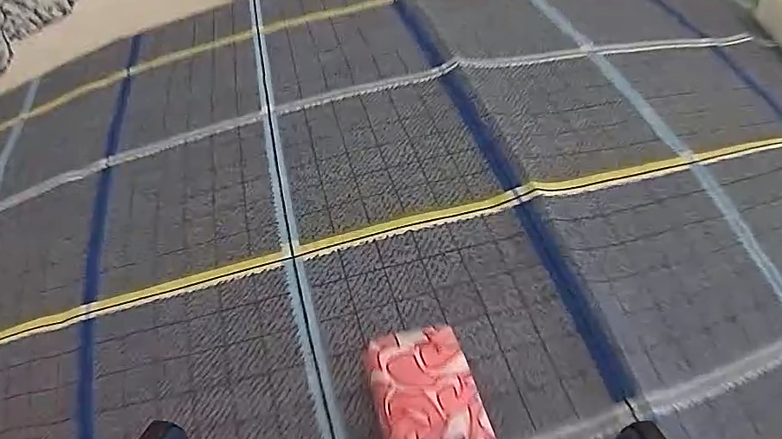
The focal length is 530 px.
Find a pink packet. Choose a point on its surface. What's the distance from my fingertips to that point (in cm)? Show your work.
Where the fingertips would meet: pixel (402, 416), depth ≈ 13.1 cm
Pink packet: pixel (429, 403), depth ≈ 16.4 cm
Forward = object depth - fingertip depth = 16.4 - 13.1 = 3.3 cm
Right of the fingertips ≈ 0.8 cm
Down from the fingertips ≈ 0.5 cm
Straight-line distance = √(forward² + right² + down²) = √(3.3² + 0.8² + 0.5²) = 3.4 cm
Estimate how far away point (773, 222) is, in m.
0.224
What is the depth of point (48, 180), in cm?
28.4
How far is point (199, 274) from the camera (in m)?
0.231
